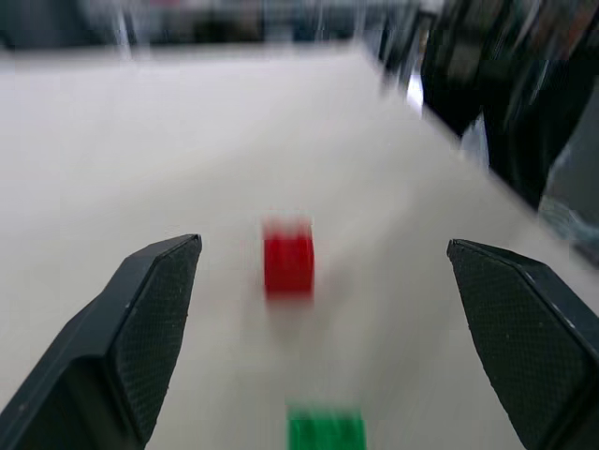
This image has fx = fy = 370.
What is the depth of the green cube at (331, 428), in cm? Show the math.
Actual size ≈ 3.1 cm
Edges: (286, 428), (365, 428)
Size in the image = 365 − 286 = 79 px
Depth = focal length × actual size / size in the image = 370 × 3.1 / 79 = 14.5 cm
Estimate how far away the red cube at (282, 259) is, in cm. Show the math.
Actual size ≈ 3.0 cm
Edges: (264, 260), (314, 259)
Size in the image = √((314 − 264)² + (260 − 259)²) = 50 px
Depth = focal length × actual size / size in the image = 370 × 3.0 / 50 = 22.2 cm
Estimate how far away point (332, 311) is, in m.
0.226
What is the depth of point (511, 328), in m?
0.074
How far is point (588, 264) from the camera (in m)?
0.265
